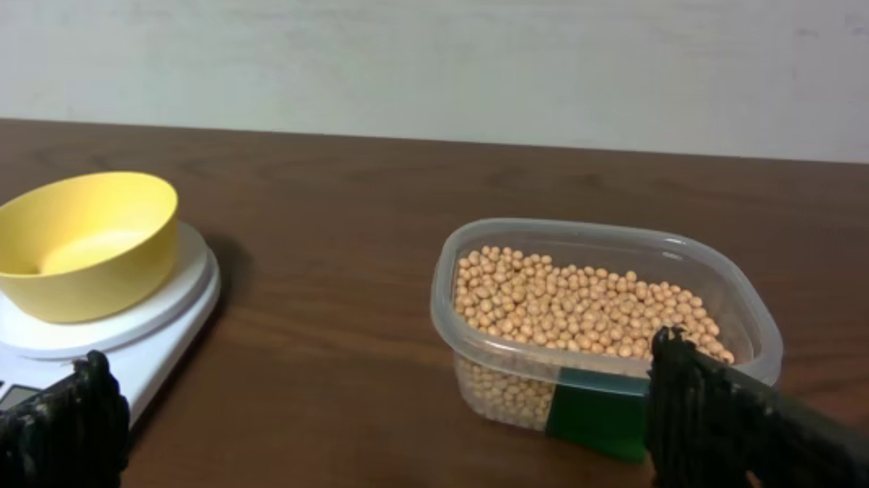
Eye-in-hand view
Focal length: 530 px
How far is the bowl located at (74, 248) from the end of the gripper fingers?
From the end effector fingertips to the bowl located at (74, 248) it is 338 millimetres.
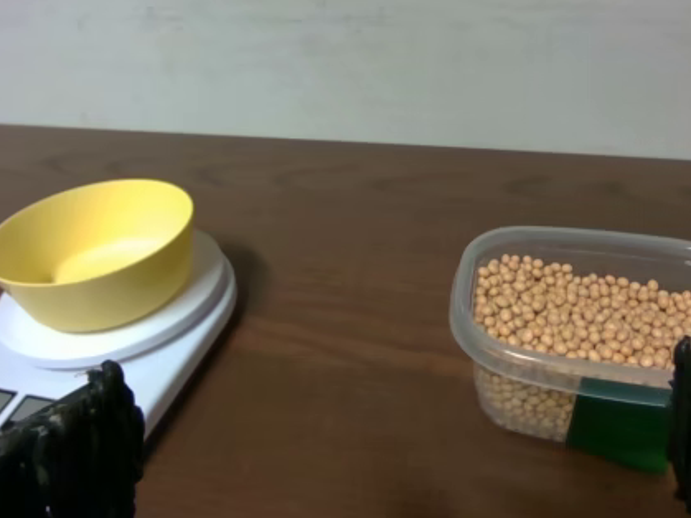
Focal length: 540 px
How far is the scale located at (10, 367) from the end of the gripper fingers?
From the end effector fingertips to the scale located at (10, 367) it is 308 millimetres.
